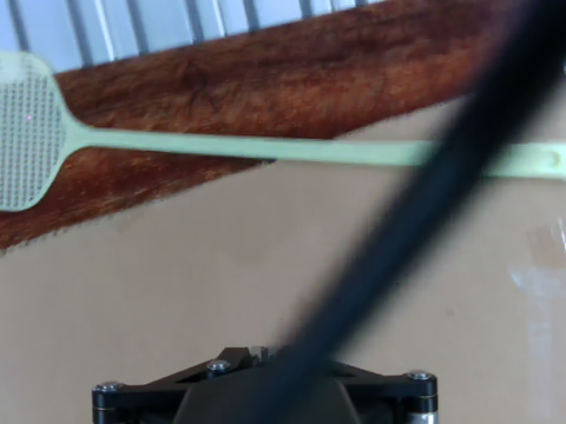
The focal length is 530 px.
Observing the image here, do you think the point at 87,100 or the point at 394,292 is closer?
the point at 87,100

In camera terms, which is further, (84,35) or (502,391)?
(502,391)

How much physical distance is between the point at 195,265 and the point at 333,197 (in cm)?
11.2

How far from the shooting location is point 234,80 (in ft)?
1.258

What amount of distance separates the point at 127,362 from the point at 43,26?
0.800ft

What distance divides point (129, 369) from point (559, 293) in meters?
0.325

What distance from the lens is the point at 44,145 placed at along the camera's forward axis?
37.1cm

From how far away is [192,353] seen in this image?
385mm

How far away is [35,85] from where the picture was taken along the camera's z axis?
369 mm

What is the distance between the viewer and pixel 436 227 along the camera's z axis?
1.310 ft

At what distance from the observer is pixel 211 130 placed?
1.258 feet

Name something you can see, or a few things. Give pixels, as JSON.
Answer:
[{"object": "blurred black cable", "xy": [441, 177]}]

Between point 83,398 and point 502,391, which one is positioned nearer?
point 83,398

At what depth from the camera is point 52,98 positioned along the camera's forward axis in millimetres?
370

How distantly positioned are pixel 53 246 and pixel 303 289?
0.593 ft

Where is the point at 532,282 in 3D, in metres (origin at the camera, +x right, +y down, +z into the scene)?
(0.187, 0.053, 0.407)

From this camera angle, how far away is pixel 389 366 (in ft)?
1.313

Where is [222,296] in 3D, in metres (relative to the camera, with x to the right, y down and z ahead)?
(-0.044, 0.061, 0.385)
